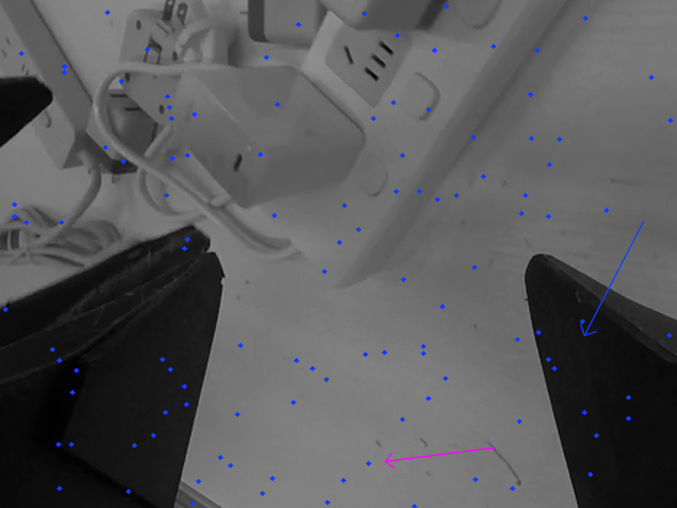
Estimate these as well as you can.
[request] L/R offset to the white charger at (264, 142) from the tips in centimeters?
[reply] Left 3.9 centimeters
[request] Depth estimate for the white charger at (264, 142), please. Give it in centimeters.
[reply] Around 20.3 centimeters
